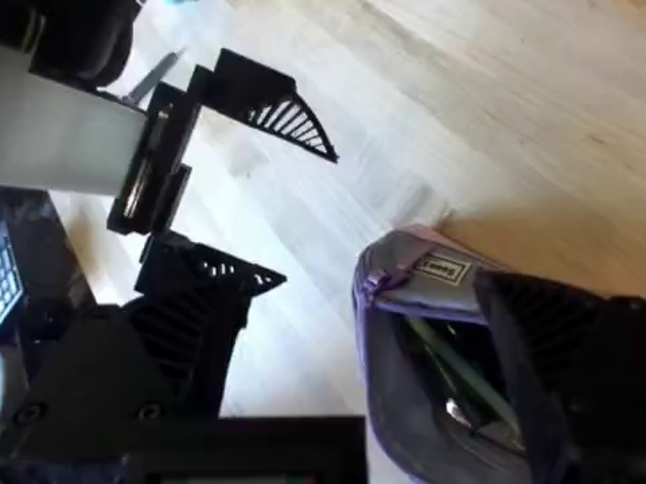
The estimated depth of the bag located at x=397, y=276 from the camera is 30 centimetres.
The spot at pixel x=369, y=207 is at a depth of 43 centimetres.
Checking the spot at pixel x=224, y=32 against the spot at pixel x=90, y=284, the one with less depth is the spot at pixel x=224, y=32.
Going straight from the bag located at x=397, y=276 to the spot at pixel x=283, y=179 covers 23 centimetres.
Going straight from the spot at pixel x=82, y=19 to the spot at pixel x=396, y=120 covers 25 centimetres.
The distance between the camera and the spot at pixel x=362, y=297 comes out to 30 centimetres.
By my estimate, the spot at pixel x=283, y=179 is 50 centimetres from the camera.
